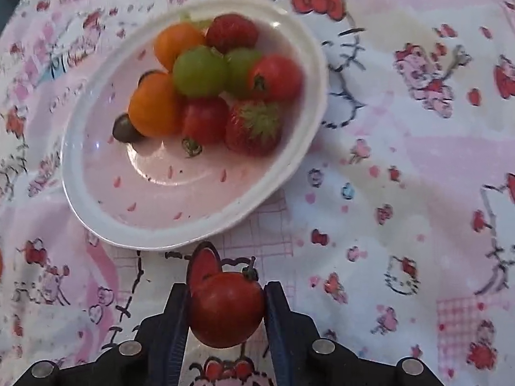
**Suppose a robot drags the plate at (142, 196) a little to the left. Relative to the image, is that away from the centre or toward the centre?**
away from the centre

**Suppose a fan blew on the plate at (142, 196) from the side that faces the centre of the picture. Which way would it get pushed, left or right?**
left

